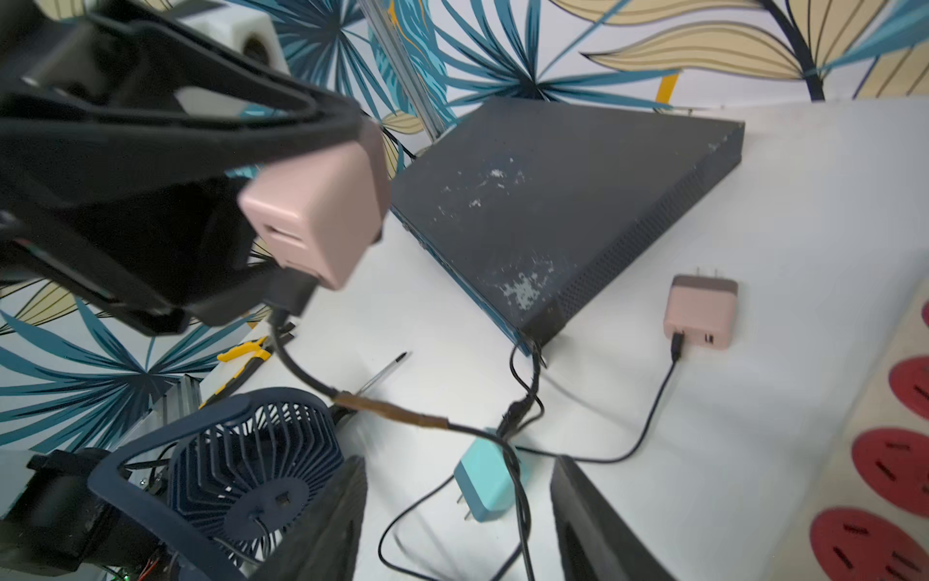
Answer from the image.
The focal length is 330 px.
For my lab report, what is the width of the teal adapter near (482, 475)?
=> 3.9 centimetres
